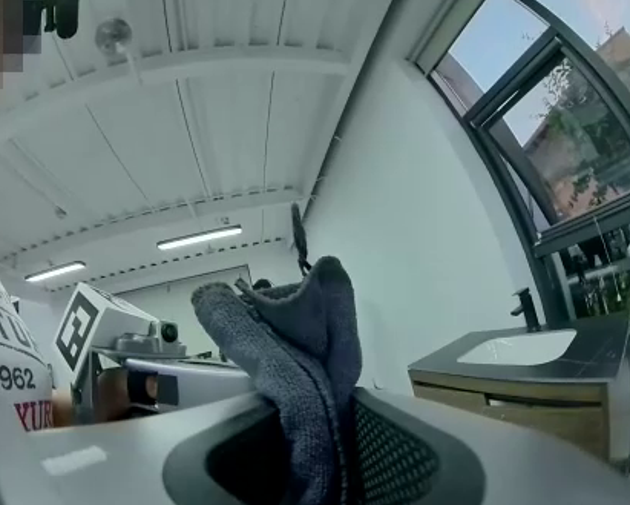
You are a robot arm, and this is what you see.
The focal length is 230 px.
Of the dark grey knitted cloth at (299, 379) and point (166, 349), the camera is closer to the dark grey knitted cloth at (299, 379).
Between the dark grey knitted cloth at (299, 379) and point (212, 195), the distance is 3.32 meters.
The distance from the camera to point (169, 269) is 4.26 meters.
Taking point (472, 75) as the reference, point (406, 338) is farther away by 0.65 meters.
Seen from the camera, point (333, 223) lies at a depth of 2.97 meters.
